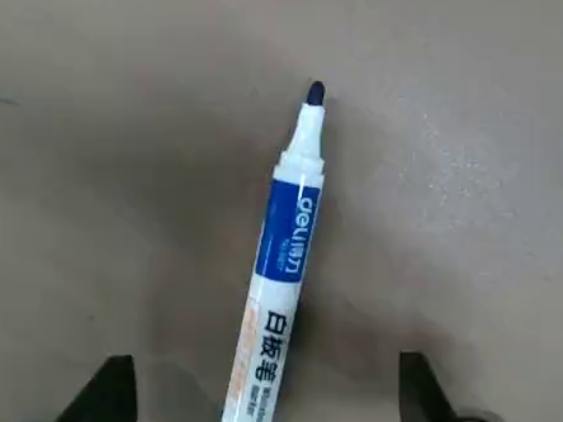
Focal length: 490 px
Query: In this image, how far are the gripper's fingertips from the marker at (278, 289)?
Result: About 3.0 centimetres
